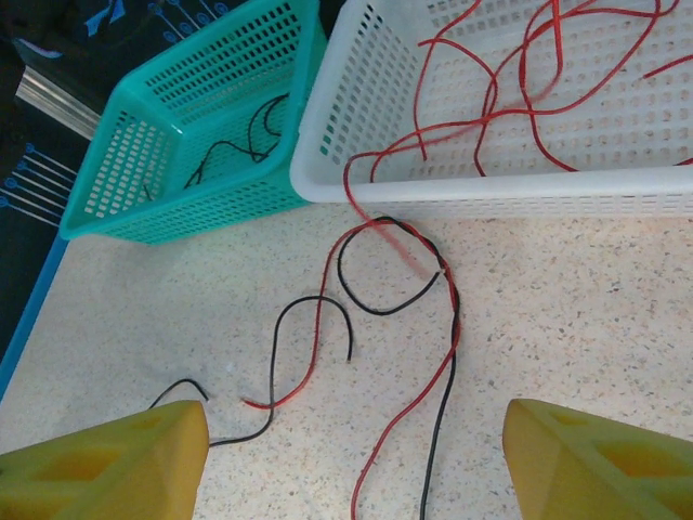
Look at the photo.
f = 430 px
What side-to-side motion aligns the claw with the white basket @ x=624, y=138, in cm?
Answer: 19.8 centimeters right
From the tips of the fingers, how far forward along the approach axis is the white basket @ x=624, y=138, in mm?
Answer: 247 millimeters
